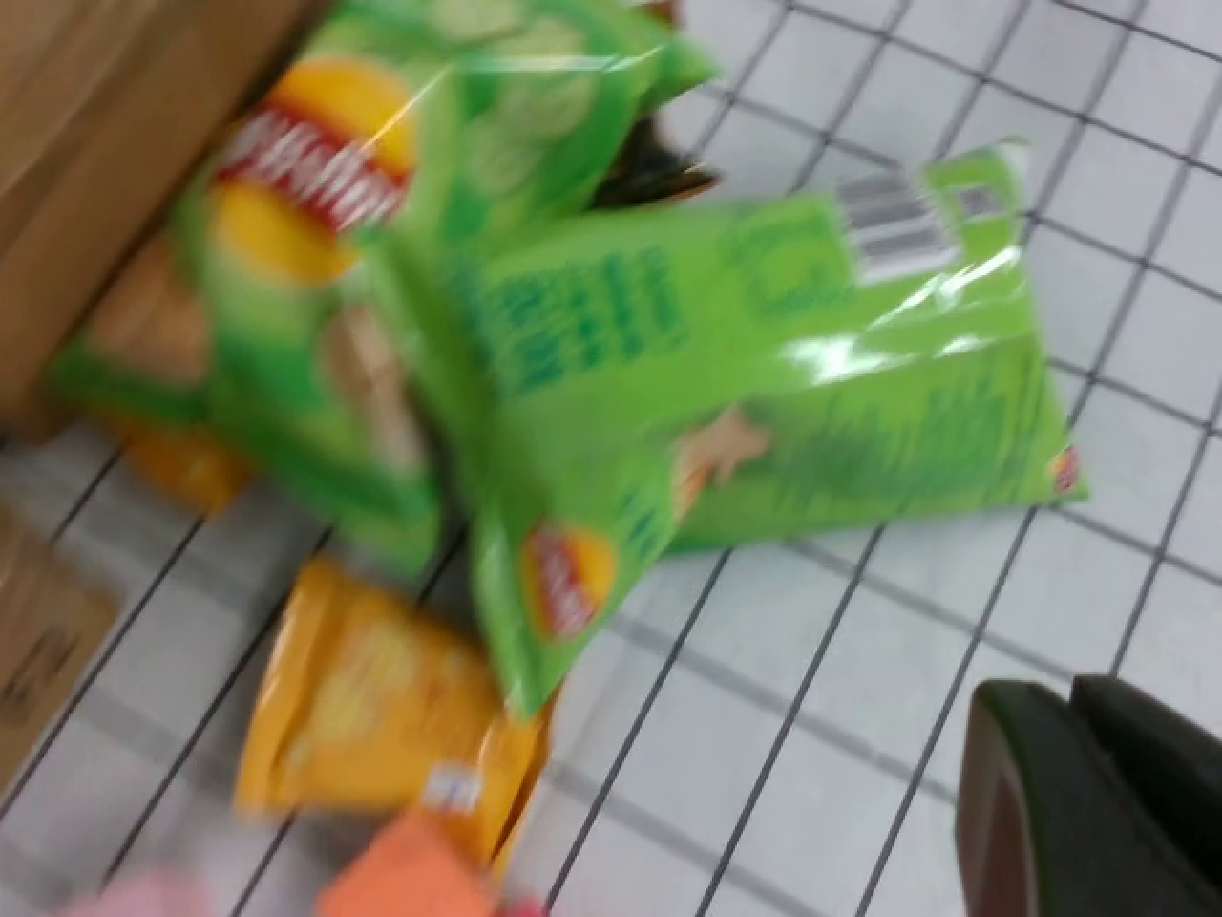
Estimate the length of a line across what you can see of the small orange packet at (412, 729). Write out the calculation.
Real size ≈ 8.4 cm
Opposite edges: (261, 679), (540, 772)
Size in pixels = √((540 − 261)² + (772 − 679)²) = 294 px
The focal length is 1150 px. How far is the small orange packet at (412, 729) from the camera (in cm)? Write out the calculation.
Depth = focal length × real size ÷ size in pixels = 1150 × 8.4 ÷ 294 = 32.9 cm
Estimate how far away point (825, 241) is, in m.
0.306
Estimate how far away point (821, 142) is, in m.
0.423
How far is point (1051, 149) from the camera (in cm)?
41.5
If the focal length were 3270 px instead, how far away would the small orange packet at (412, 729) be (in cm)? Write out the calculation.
Depth = focal length × real size ÷ size in pixels = 3270 × 8.4 ÷ 294 = 93.4 cm
